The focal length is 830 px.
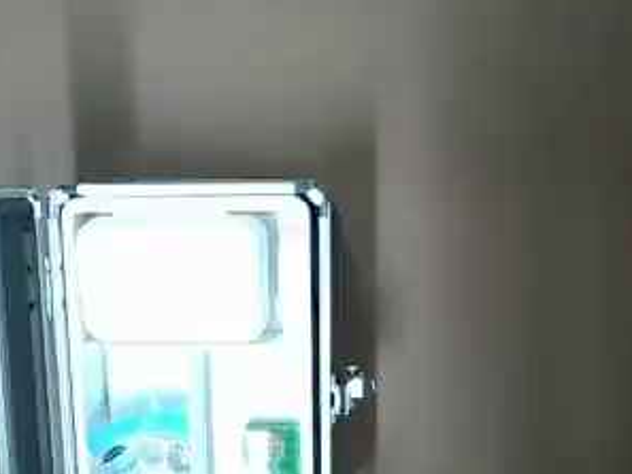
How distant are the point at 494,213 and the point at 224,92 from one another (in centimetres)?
20.7

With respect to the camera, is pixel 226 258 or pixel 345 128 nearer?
pixel 226 258

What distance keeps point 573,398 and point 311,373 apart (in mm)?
219

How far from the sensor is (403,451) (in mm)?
604

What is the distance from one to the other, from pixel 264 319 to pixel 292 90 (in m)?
0.18

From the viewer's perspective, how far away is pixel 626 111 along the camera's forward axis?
0.57m

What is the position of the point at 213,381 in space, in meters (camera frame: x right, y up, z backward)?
(-0.064, -0.092, -0.517)

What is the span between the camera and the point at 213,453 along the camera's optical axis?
0.52 meters

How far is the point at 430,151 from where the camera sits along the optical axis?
583 millimetres

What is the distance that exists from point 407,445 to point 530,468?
9.4 centimetres

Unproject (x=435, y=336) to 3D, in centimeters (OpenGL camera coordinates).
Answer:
(8.6, -7.3, -59.5)

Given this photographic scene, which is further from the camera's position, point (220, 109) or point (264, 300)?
point (220, 109)

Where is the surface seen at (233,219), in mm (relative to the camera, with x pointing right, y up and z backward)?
(-48, 9, -484)

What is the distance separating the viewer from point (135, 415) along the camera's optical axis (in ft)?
1.71

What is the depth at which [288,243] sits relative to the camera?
0.49 metres

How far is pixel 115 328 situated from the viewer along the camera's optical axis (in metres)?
0.49

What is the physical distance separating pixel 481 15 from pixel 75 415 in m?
0.38

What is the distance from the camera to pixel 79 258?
1.585ft

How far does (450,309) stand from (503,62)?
0.17 m

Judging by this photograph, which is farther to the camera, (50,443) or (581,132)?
(581,132)

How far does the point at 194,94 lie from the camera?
0.59m
